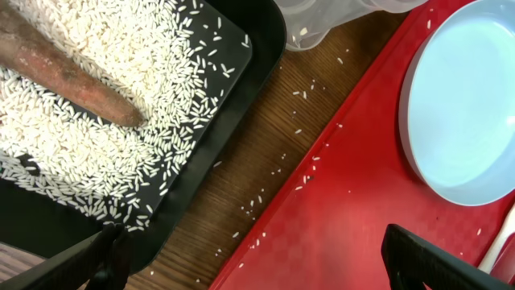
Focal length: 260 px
[request] Suppose you drive the end effector forward by 0.09 m. Would you still come up short of the black tray @ x=43, y=226? True or false?
[reply] False.
[request] Sideways, where's the black tray @ x=43, y=226 compared to the fingertips, in m? Just the number. Positive means right.
[reply] -0.127
[request] Could you tell me how far to the left or right the red tray @ x=324, y=221 is from the fingers, in m? Just the number. Positive means right.
[reply] +0.059
